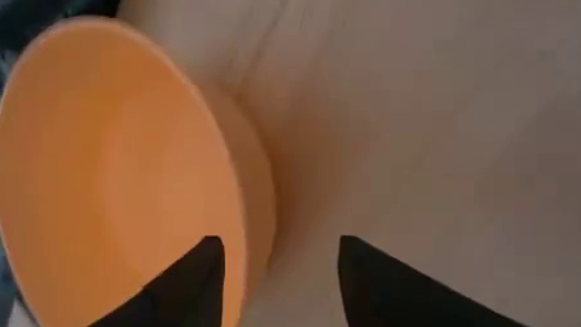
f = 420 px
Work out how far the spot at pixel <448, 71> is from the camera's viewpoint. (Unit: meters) 0.157m
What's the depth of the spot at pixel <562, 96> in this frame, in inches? 5.6in
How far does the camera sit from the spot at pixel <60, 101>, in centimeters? 19.2cm
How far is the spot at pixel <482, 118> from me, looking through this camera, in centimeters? 15.5cm
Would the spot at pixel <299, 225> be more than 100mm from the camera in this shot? yep
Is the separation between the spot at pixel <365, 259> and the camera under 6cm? nope
